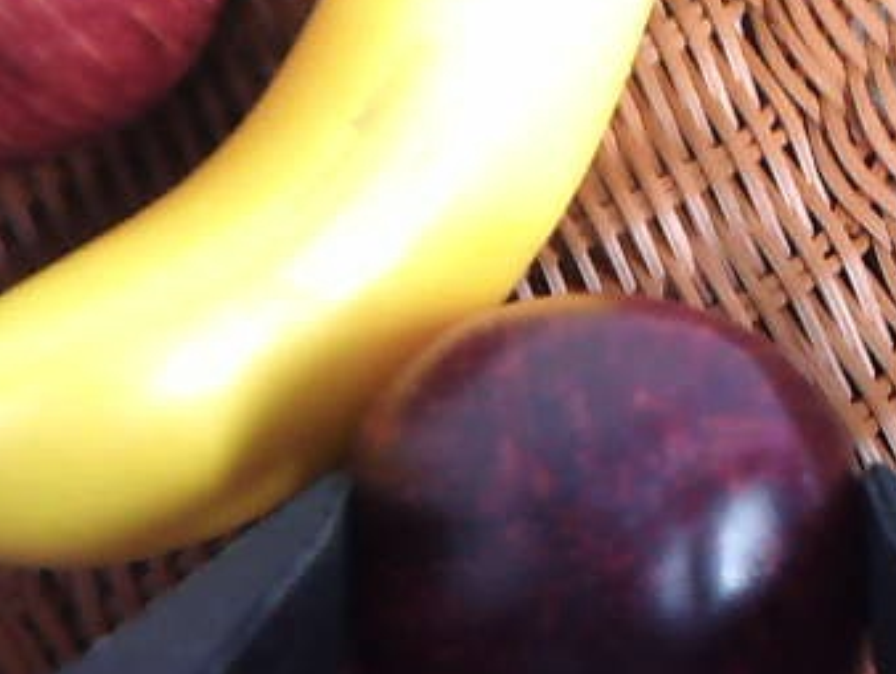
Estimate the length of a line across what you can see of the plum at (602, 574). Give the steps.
Actual size ≈ 4.8 cm
Edge pixels: (348, 574), (862, 574)
Size in pixels = 862 - 348 = 514 px
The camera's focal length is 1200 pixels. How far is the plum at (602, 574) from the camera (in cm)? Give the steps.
Depth = focal length × actual size / size in pixels = 1200 × 4.8 / 514 = 11.2 cm
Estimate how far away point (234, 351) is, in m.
0.13
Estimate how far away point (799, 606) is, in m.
0.11
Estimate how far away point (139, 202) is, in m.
0.18
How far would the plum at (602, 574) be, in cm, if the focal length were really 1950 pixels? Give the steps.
Depth = focal length × actual size / size in pixels = 1950 × 4.8 / 514 = 18.2 cm
